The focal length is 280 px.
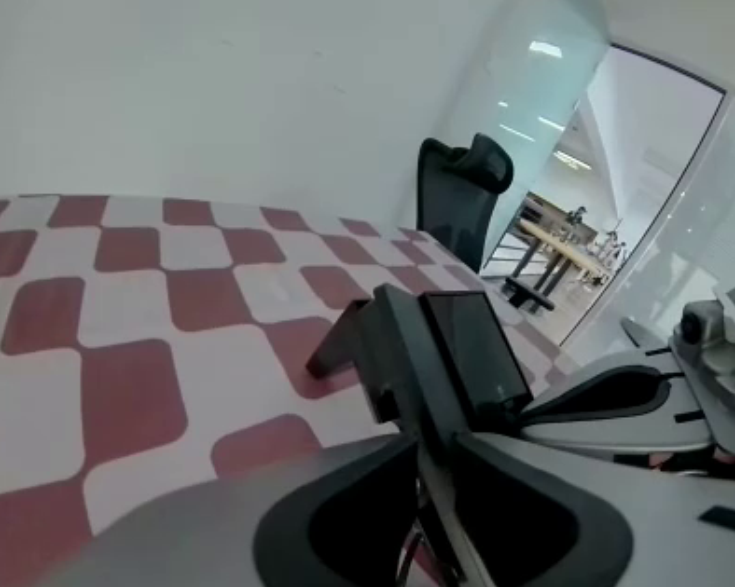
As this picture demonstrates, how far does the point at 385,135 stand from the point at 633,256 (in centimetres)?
165.5

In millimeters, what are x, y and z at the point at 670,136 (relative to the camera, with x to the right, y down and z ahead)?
(2482, -1407, 1339)

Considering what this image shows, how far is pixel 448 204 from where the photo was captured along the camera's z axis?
3.195ft

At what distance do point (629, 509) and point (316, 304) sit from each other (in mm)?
282

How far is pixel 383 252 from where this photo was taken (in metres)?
0.464

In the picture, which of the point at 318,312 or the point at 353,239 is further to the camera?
the point at 353,239

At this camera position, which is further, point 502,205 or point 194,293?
point 502,205

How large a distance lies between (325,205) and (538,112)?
1415 mm

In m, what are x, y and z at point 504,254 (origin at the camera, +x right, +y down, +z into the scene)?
(1.608, -0.478, 3.054)

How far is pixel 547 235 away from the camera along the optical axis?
2.295 metres

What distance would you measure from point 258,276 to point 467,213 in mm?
959

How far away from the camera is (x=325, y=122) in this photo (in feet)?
3.026

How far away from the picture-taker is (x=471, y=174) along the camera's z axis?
94.1cm

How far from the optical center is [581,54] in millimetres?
1120

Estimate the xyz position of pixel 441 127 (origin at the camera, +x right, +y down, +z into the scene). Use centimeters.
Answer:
(31.1, -77.7, 116.7)

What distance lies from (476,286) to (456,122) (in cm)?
107.4

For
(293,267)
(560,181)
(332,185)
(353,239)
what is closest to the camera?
(293,267)

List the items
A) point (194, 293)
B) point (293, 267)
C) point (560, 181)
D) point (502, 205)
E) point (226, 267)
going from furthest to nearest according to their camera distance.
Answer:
1. point (560, 181)
2. point (502, 205)
3. point (293, 267)
4. point (226, 267)
5. point (194, 293)

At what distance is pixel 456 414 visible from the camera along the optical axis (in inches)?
5.26

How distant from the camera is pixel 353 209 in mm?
1230

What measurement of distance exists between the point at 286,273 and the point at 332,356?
168mm

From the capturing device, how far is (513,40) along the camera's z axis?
954 millimetres

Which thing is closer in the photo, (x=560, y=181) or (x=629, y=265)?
(x=629, y=265)
